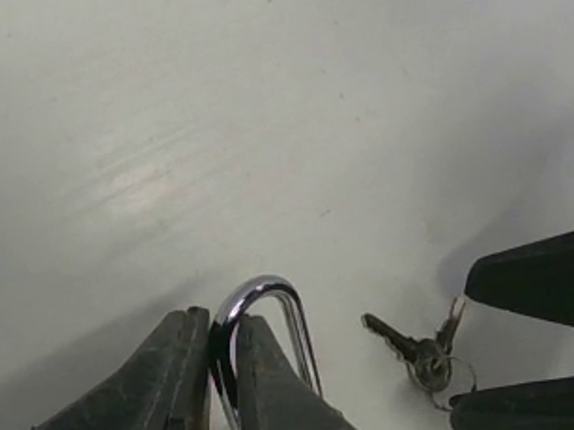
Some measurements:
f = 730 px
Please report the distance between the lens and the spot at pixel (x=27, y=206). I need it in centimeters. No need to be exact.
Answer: 15
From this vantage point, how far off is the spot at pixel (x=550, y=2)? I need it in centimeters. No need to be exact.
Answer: 31
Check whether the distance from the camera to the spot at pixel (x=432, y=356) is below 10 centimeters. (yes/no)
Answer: No.
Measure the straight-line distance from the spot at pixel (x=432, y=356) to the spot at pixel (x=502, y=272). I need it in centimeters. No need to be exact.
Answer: 3
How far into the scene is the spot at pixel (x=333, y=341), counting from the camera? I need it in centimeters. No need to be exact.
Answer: 20
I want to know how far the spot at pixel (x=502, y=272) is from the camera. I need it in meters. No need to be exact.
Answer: 0.21
